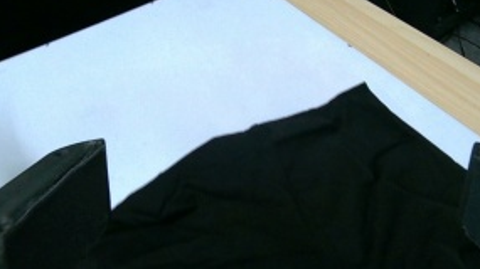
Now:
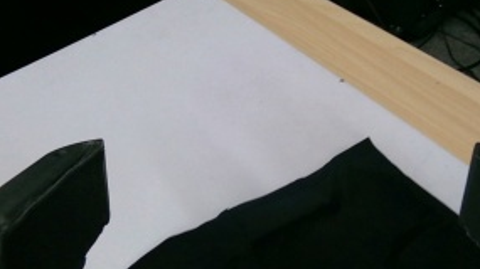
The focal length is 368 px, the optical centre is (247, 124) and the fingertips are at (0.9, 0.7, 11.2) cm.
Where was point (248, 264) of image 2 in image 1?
[270, 156]
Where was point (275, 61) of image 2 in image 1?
[296, 28]
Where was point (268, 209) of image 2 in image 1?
[287, 123]
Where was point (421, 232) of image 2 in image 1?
[397, 147]
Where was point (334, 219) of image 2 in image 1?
[334, 135]
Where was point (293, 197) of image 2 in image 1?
[305, 118]
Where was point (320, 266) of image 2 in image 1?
[321, 163]
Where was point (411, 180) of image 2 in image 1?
[394, 113]
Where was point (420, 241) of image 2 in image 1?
[395, 152]
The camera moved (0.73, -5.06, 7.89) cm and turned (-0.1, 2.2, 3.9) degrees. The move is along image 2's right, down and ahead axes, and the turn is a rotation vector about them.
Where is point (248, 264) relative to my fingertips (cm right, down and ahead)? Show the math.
Same point in image 1: (270, 156)
Lens distortion: small
With the camera's turn undone = (270, 156) rotated by (0.1, -2.2, -3.9) degrees = (258, 154)
Parallax in y = 154 - 264 = -110 px
Pixels from centre = 154 - 124 = 30 px
Depth = (focal length * move down - pixels from centre * move ahead) / parallax = (368 * (-5.06) - 30 * 7.89) / (-110) = (-1862.08 - 236.7) / (-110) = -2098.78 / (-110) = 19.1 cm
Right of the camera = (x - centre x) * depth / focal length = (248 - 247) * 19.1 / 368 = 0.1 cm
Down from the camera = (y - centre y) * depth / focal length = (264 - 124) * 19.1 / 368 = 7.3 cm
Offset = (right, down, depth) - fingertips = (0.1, 7.3, 19.1) - (0.9, 0.7, 11.2) = (-0.8, 6.6, 7.9) cm
Between the fingers? no
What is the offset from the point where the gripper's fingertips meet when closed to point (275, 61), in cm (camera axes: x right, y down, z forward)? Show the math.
Same point in image 1: (296, 28)
Lens distortion: small
With the camera's turn undone = (296, 28) rotated by (0.1, -2.2, -3.9) degrees = (275, 25)
Parallax in y = 25 - 61 = -36 px
Pixels from centre = 25 - 124 = -99 px
Depth = (focal length * move down - pixels from centre * move ahead) / parallax = (368 * (-5.06) - (-99) * 7.89) / (-36) = (-1862.08 - (-781.11)) / (-36) = -1080.97 / (-36) = 30.0 cm
Right of the camera = (x - centre x) * depth / focal length = (275 - 247) * 30.0 / 368 = 2.3 cm
Down from the camera = (y - centre y) * depth / focal length = (61 - 124) * 30.0 / 368 = -5.1 cm
Offset = (right, down, depth) - fingertips = (2.3, -5.1, 30.0) - (0.9, 0.7, 11.2) = (1.4, -5.8, 18.8) cm
Between the fingers? no
